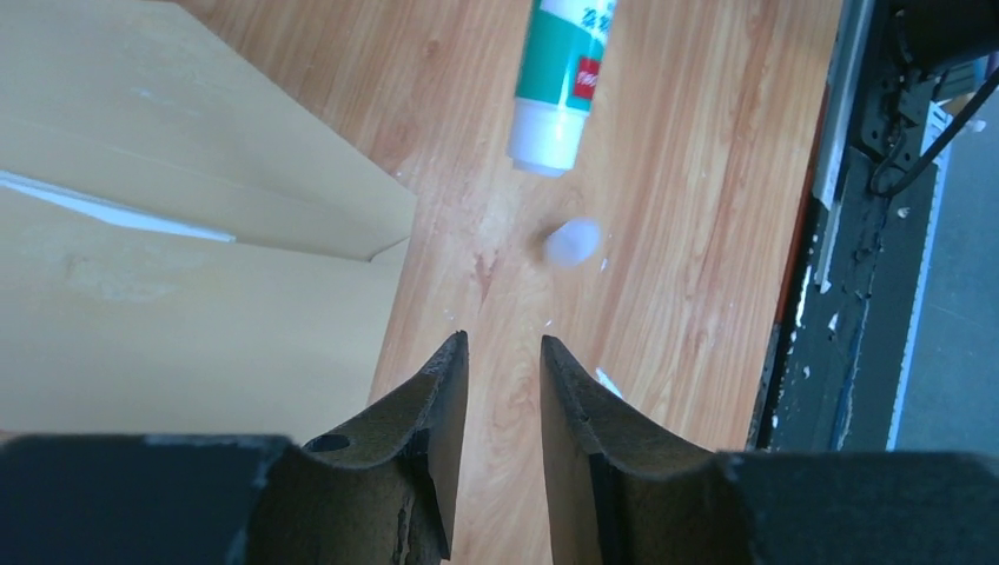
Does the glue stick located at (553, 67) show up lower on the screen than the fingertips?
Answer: no
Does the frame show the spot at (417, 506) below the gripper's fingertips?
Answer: yes
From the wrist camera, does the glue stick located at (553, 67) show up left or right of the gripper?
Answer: right
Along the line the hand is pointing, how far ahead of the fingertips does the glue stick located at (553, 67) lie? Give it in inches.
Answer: 1.2
